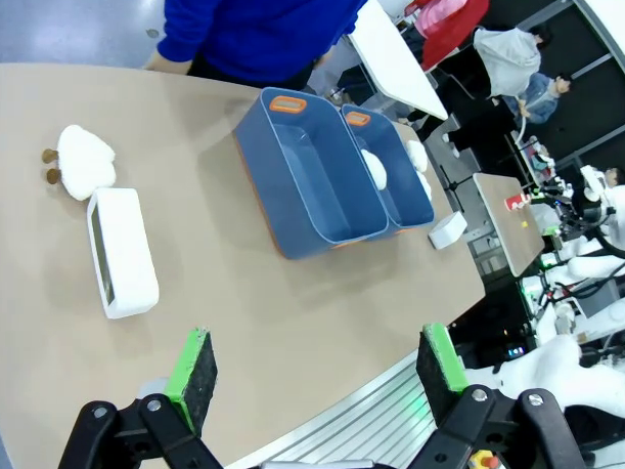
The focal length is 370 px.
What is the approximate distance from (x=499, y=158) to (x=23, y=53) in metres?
4.968

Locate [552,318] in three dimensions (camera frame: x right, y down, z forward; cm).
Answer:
(165.7, 58.0, 214.1)

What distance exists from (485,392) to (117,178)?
47.9 centimetres

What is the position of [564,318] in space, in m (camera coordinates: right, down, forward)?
(1.844, 0.616, 2.236)

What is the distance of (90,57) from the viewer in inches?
53.61

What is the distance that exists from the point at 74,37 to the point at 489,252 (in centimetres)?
351.5

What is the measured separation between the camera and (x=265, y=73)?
0.762 meters

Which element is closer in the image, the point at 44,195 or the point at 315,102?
the point at 44,195

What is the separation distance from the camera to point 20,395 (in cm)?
26.6

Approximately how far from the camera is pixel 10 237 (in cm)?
31.7

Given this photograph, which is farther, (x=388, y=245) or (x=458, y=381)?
(x=388, y=245)

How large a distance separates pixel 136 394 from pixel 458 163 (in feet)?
14.098

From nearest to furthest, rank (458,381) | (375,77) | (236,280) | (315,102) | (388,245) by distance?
(458,381), (236,280), (315,102), (388,245), (375,77)

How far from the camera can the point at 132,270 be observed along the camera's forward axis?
1.127 ft

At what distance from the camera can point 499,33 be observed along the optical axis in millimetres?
2775

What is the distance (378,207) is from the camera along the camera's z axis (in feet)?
2.167

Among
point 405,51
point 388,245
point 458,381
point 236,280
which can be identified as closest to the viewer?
point 458,381

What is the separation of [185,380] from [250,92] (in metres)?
0.667

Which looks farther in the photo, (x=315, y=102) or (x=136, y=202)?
(x=315, y=102)

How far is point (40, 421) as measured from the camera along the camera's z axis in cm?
27.0

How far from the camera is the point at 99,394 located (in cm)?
32.8

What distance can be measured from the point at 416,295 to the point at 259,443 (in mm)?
497

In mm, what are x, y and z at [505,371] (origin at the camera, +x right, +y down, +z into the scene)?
(519, 367, 857)
